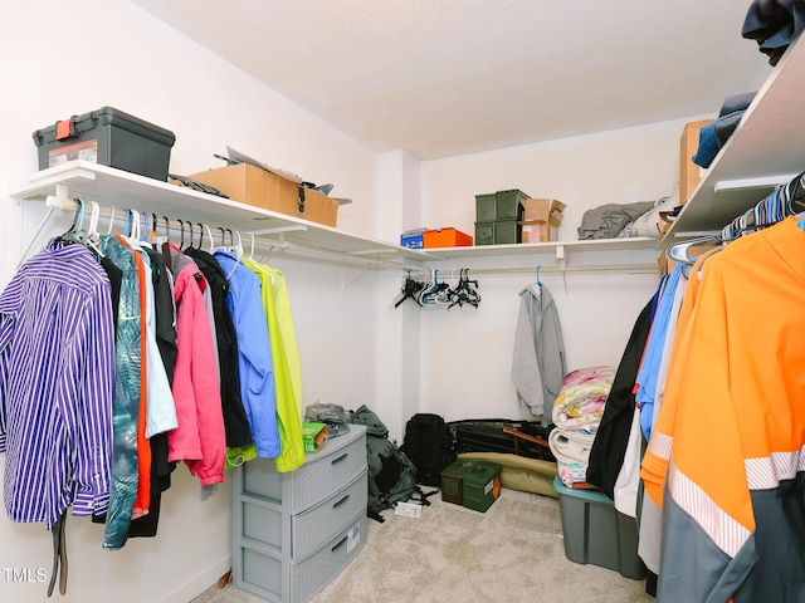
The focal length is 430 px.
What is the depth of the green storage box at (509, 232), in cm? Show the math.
Edges: (493, 232), (520, 232)
True size: about 18.8 cm
Size in the image = 520 - 493 = 27 px
Distance from the camera = focal length * true size / size in the image = 430 * 18.8 / 27 = 299.4 cm
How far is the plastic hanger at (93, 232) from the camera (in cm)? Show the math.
Edges: (96, 202), (98, 256)
True size: about 17.0 cm
Size in the image = sqrt((98 - 96)^2 + (256 - 202)^2) = 54 px
Distance from the camera = focal length * true size / size in the image = 430 * 17.0 / 54 = 135.4 cm
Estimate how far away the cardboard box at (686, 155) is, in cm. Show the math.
Edges: (697, 120), (682, 205)
True size: about 39.9 cm
Size in the image = sqrt((697 - 682)^2 + (205 - 120)^2) = 86 px
Distance from the camera = focal length * true size / size in the image = 430 * 39.9 / 86 = 199.5 cm
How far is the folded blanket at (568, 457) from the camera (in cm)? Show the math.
Edges: (570, 430), (570, 487)
True size: about 29.8 cm
Size in the image = 487 - 430 = 57 px
Distance from the camera = focal length * true size / size in the image = 430 * 29.8 / 57 = 224.8 cm
